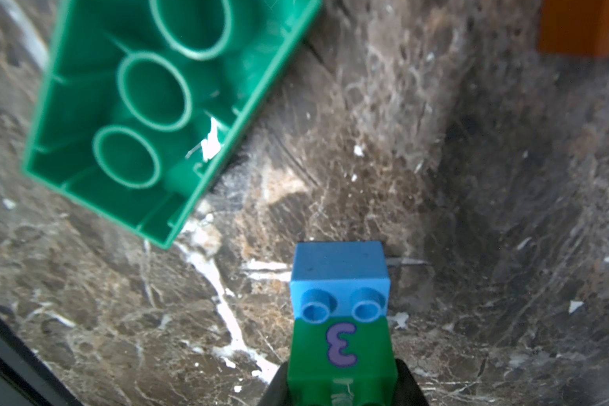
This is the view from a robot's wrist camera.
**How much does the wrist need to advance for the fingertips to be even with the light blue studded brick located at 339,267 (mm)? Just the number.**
7

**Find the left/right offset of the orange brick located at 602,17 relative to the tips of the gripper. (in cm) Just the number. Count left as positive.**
-5.0

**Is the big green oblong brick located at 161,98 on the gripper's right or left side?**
left

